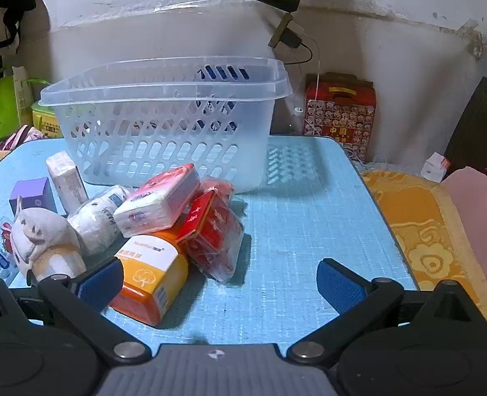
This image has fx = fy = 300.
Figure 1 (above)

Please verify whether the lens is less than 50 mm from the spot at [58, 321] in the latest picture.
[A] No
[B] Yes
A

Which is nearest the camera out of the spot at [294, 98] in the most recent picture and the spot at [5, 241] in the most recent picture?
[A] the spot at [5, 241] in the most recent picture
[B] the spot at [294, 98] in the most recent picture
A

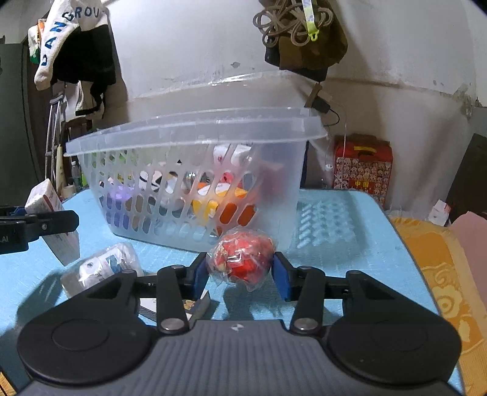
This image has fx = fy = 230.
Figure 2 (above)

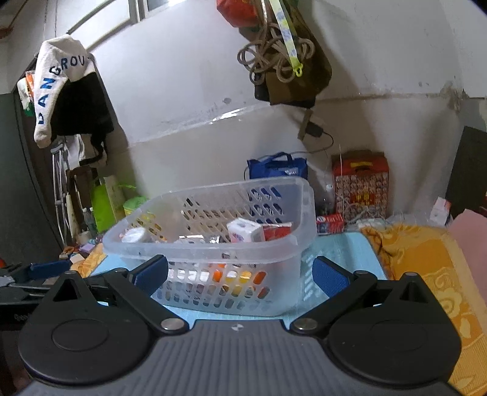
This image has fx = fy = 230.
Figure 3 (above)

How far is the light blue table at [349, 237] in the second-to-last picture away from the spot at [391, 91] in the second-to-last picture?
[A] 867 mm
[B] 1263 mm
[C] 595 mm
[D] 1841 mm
A

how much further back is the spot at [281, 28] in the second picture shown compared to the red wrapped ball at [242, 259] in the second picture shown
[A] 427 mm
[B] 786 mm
A

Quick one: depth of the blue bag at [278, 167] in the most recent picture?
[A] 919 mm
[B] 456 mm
A

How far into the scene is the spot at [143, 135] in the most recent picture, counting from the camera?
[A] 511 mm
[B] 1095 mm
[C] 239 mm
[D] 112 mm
B

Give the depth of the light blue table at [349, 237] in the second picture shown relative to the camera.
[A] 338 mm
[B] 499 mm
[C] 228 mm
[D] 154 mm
C

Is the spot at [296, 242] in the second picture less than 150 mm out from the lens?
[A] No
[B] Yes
A

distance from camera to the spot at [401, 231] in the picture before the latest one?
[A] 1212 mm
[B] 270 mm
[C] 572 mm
C

